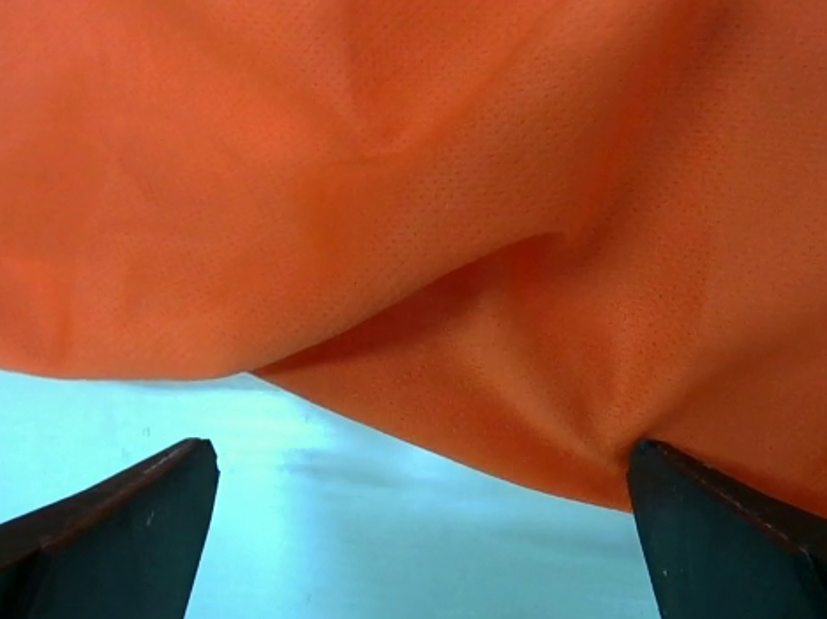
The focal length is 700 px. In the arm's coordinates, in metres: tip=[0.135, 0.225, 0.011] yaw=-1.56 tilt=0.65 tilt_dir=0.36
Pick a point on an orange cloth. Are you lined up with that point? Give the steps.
Orange cloth: at (536, 205)
Going straight down, the gripper lands at: (425, 448)
Offset right in the picture ≈ 0.024 m
Offset up in the picture ≈ 0.054 m
Picture right, in the arm's axes = (cos(yaw), sin(yaw)) = (cos(-1.56), sin(-1.56)) = (0.011, -1.000)
Picture up, in the arm's axes = (-sin(yaw), cos(yaw)) = (1.000, 0.011)
Move = offset right × picture right + offset up × picture up = 0.024 × (0.011, -1.000) + 0.054 × (1.000, 0.011) = (0.054, -0.023) m
Goal = tip + move = (0.135, 0.225) + (0.054, -0.023) = (0.189, 0.202) m
Length of the move = √(0.054² + (-0.023)²) = 0.059 m
Lined up (within 0.02 m)? 0.059 ≥ 0.02, so no
